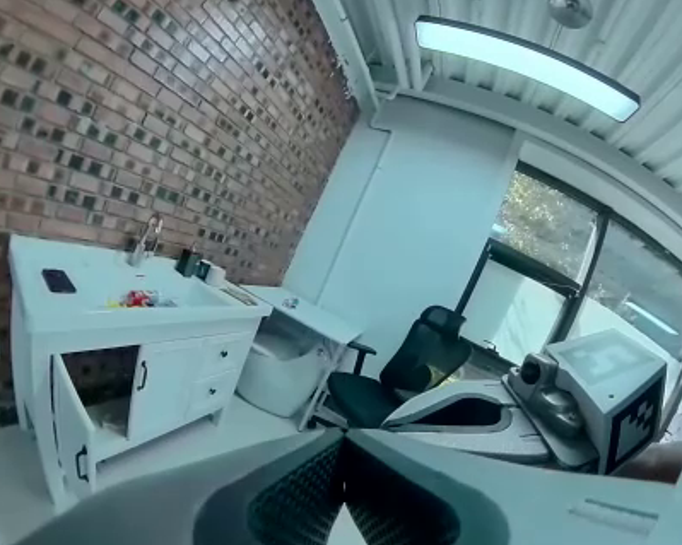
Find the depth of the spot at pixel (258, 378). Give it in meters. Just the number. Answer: 1.573
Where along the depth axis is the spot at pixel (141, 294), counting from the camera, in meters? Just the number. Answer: 0.895
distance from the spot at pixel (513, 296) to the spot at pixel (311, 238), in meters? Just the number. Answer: 1.847
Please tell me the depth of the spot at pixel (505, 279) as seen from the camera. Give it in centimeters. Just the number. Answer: 204.8
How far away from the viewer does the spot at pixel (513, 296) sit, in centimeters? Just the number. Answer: 201.5
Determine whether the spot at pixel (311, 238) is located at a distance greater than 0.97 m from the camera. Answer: yes
